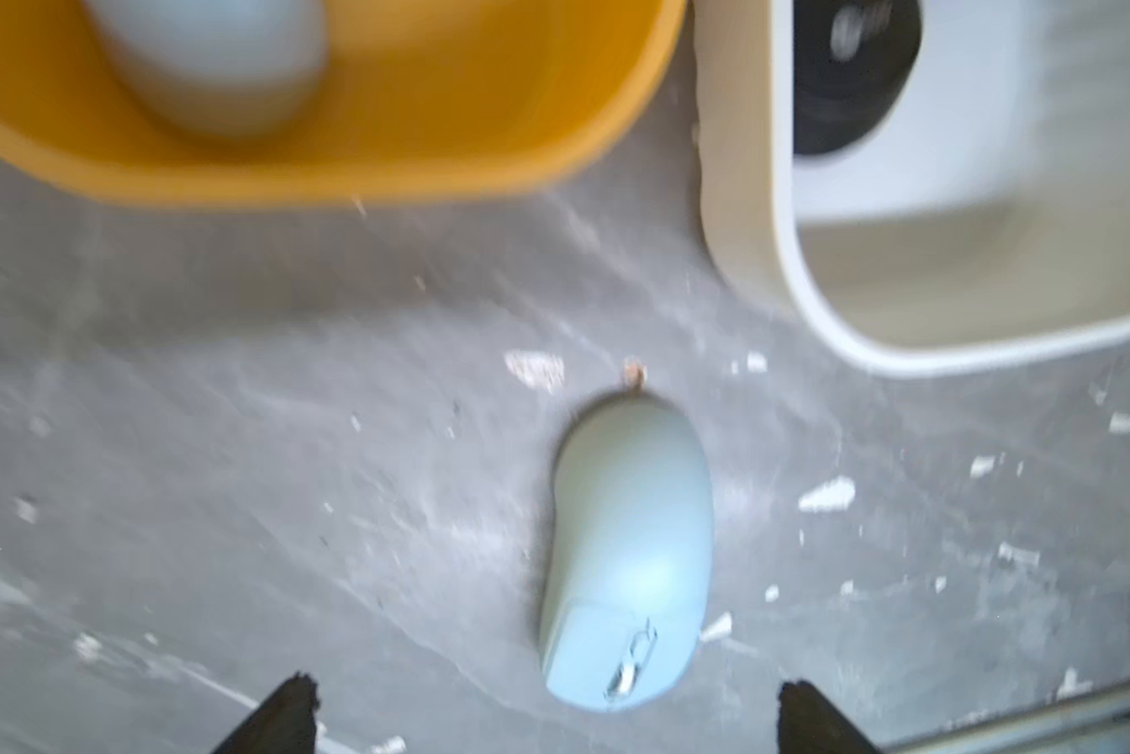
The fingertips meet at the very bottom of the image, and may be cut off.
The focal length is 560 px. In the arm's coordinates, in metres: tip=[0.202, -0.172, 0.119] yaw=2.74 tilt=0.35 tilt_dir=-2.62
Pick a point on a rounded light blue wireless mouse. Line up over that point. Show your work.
Rounded light blue wireless mouse: at (631, 554)
Where the gripper would land: (471, 480)
Error right in the image ≈ 0.047 m
Error up in the image ≈ -0.015 m
Image right, in the arm's axes = (cos(yaw), sin(yaw)) = (cos(2.74), sin(2.74)) = (-0.920, 0.391)
Image up, in the arm's axes = (-sin(yaw), cos(yaw)) = (-0.391, -0.920)
Move = error right × image right + error up × image up = 0.047 × (-0.920, 0.391) + (-0.015) × (-0.391, -0.920) = (-0.037, 0.032) m
Goal = tip + move = (0.202, -0.172) + (-0.037, 0.032) = (0.165, -0.140) m
Distance to move = √((-0.037)² + 0.032²) = 0.049 m
Lined up to begin with (within 0.02 m)? 0.049 ≥ 0.02, so no
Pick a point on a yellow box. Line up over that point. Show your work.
Yellow box: at (502, 14)
Where the gripper would land: (471, 480)
Error right in the image ≈ 0.012 m
Error up in the image ≈ 0.142 m
Image right, in the arm's axes = (cos(yaw), sin(yaw)) = (cos(2.74), sin(2.74)) = (-0.920, 0.391)
Image up, in the arm's axes = (-sin(yaw), cos(yaw)) = (-0.391, -0.920)
Move = error right × image right + error up × image up = 0.012 × (-0.920, 0.391) + 0.142 × (-0.391, -0.920) = (-0.067, -0.126) m
Goal = tip + move = (0.202, -0.172) + (-0.067, -0.126) = (0.135, -0.298) m
Distance to move = √((-0.067)² + (-0.126)²) = 0.143 m
Lined up to begin with (within 0.02 m)? 0.143 ≥ 0.02, so no
